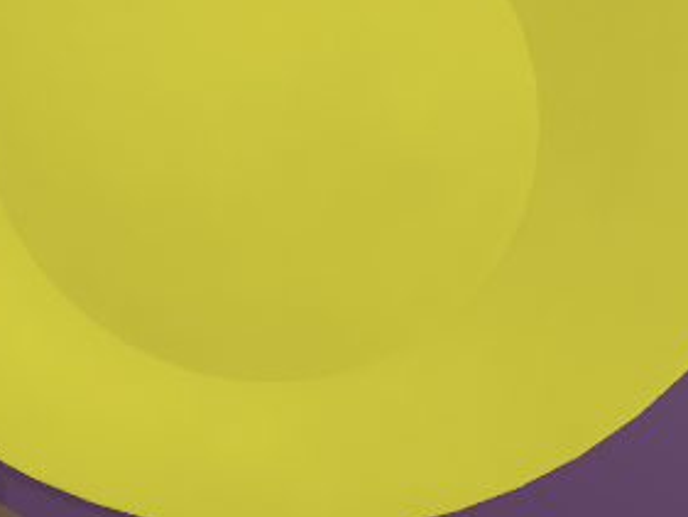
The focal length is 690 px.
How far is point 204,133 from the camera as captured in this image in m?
0.166

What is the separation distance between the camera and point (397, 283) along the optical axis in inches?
7.41

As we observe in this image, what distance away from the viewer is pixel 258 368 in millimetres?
203

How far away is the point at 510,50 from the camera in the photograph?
0.519 ft

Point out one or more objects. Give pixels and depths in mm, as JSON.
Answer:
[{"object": "plate", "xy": [268, 106], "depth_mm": 163}]

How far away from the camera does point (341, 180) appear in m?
0.173

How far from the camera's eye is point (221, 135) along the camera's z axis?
166 mm

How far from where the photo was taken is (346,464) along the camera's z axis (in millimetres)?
210
